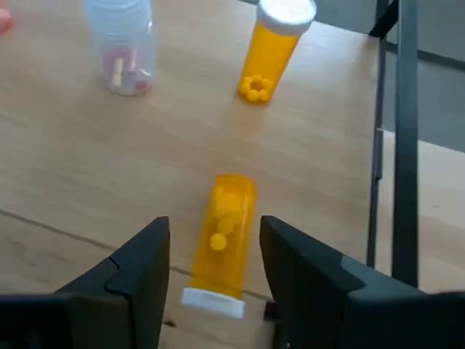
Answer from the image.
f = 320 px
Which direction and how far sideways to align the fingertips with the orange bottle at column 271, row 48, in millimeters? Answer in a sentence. With respect to the gripper tips, the lateral displacement of the orange bottle at column 271, row 48 is 29 mm to the right.
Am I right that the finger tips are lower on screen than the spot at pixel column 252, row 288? No.
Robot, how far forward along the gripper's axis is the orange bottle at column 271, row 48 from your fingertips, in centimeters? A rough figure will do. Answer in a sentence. In the pointing direction, the distance still to close between the jaws and the orange bottle at column 271, row 48 is 7 cm.
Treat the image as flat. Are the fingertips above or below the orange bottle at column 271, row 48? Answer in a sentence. The fingertips appear below the orange bottle at column 271, row 48 in the image.
